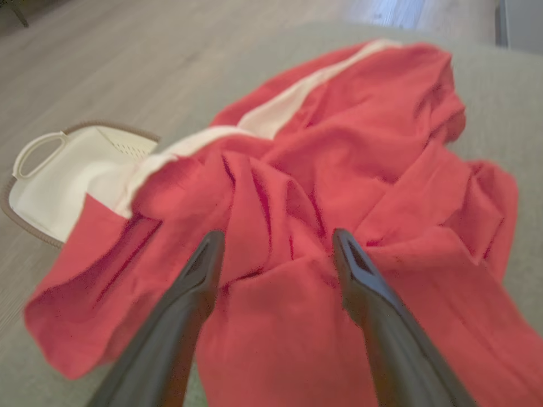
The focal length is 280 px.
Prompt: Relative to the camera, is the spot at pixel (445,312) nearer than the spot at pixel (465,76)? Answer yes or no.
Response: yes

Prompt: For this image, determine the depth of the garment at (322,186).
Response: roughly 131 millimetres

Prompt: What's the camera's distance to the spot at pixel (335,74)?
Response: roughly 171 millimetres

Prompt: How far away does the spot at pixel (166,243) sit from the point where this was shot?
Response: roughly 116 millimetres

